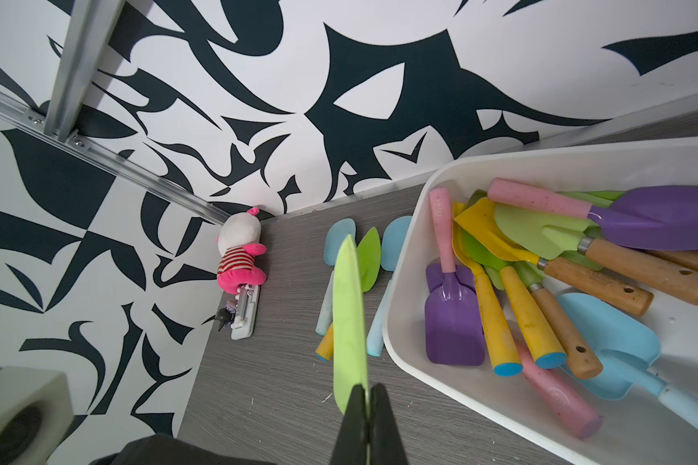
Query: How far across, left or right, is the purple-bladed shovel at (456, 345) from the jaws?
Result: Probably 9.6 centimetres right.
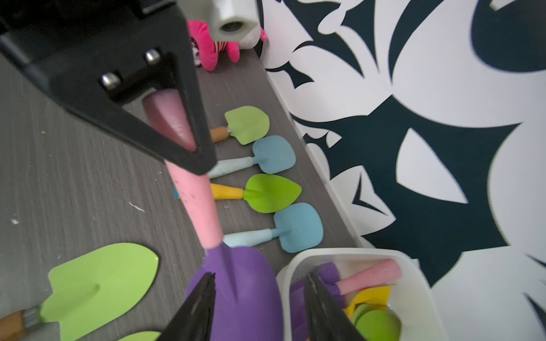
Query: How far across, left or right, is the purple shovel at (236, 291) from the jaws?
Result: Probably 2.1 centimetres left.
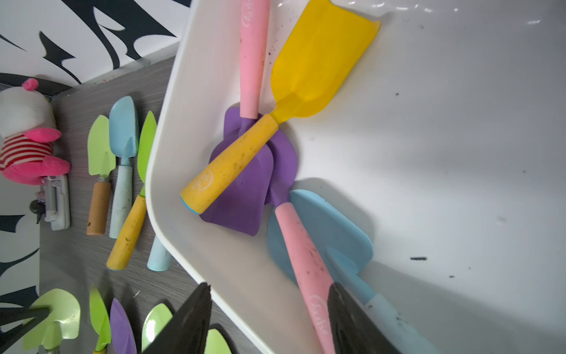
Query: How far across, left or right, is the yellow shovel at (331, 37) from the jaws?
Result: Probably 4.3 centimetres right.
